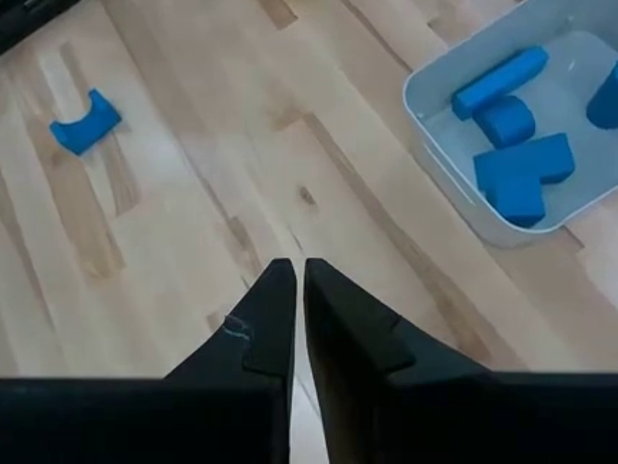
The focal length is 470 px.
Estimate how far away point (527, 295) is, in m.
0.337
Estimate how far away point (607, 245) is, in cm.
33.4
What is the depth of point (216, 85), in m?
0.464
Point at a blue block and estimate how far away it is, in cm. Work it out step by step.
Location: (524, 65)
Opposite edges: (454, 109), (545, 52)
Size in pixels = √((545 - 454)² + (109 - 52)²) = 107 px
Real size ≈ 8.0 cm
Depth = focal length · real size / size in pixels = 470 · 8.0 / 107 = 35.1 cm
